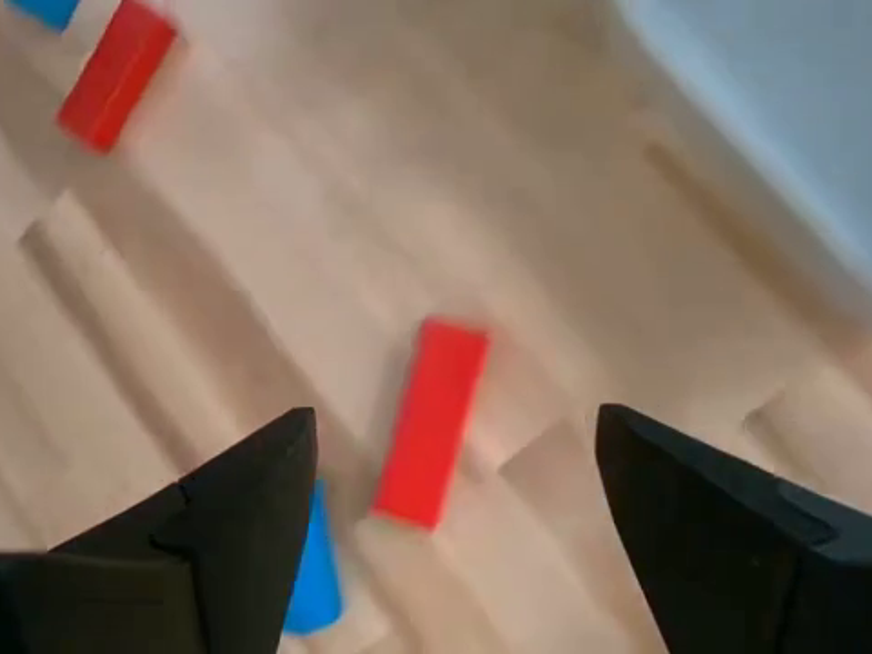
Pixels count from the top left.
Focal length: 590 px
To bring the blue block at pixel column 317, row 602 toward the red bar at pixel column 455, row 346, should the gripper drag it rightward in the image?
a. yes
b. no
a

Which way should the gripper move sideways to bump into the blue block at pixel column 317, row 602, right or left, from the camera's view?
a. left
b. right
a

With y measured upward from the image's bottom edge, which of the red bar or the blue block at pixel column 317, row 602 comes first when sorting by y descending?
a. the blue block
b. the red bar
b

